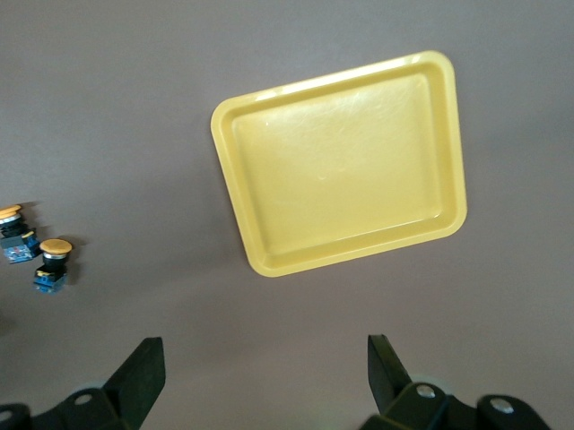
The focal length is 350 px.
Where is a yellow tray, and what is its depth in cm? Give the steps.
Pixel: (345, 161)
Opposite edges: (229, 193), (460, 138)
Span in the image = sqrt((460 - 229)^2 + (193 - 138)^2) = 237 px
Physical span: about 33.3 cm
Distance = focal length * physical span / span in the image = 350 * 33.3 / 237 = 49.2 cm
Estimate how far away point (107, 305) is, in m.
0.555
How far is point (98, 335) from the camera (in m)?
0.569
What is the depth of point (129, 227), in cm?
52.2
